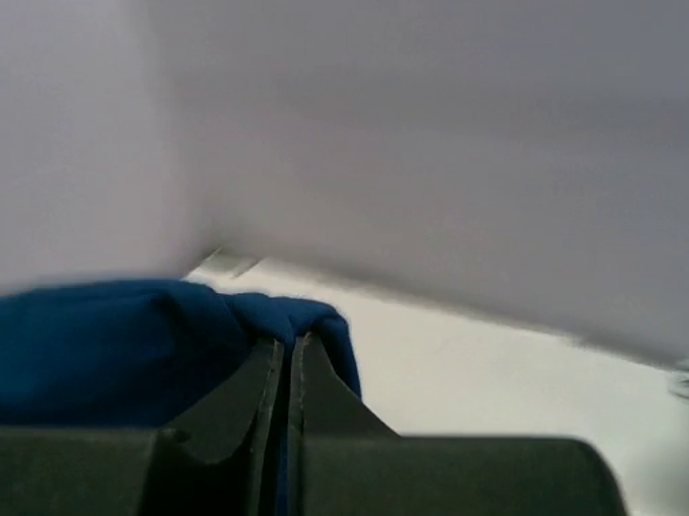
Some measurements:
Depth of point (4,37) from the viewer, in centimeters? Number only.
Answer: 74.5
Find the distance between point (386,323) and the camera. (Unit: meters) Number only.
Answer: 0.887
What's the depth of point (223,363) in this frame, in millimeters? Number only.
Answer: 137
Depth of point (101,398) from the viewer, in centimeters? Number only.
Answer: 14.1
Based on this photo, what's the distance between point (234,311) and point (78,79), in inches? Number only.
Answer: 35.0
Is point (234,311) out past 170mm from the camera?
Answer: No
